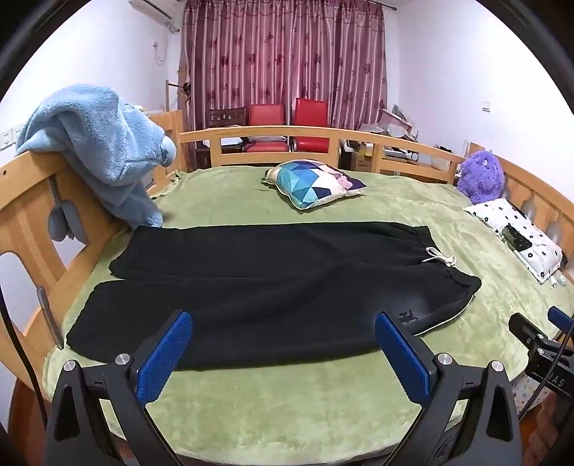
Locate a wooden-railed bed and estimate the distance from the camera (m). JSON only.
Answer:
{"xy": [323, 134], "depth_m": 1.062}

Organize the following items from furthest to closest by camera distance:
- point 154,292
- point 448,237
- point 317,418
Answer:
1. point 448,237
2. point 154,292
3. point 317,418

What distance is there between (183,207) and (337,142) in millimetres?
860

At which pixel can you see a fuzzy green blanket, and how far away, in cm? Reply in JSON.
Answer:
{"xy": [287, 402], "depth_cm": 26.5}

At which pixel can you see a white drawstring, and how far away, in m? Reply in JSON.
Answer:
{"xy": [441, 257], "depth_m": 0.502}

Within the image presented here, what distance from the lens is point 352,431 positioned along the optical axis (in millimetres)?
223

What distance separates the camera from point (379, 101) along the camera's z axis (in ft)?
6.656

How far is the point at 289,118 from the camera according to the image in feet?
6.922

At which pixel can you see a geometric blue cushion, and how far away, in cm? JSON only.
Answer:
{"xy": [312, 183], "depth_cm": 78.0}

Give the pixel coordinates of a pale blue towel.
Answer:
[100, 143]

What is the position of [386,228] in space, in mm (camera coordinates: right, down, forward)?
(317, -63, 625)

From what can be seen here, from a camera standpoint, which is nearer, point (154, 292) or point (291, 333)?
point (291, 333)

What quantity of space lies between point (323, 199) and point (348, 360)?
22.92 inches

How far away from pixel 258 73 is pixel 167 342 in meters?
2.596

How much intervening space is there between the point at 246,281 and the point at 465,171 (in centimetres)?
157.0

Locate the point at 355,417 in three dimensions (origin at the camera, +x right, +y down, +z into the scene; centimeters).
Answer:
(10.4, 24.4, 23.9)

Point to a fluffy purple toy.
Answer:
(481, 176)

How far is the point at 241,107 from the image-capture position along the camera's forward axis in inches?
78.13

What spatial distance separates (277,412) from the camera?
0.251 meters

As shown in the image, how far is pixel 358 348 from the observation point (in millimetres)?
332

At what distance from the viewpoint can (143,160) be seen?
0.482m

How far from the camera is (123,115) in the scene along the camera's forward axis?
40.1cm

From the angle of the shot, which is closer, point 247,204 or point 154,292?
point 154,292
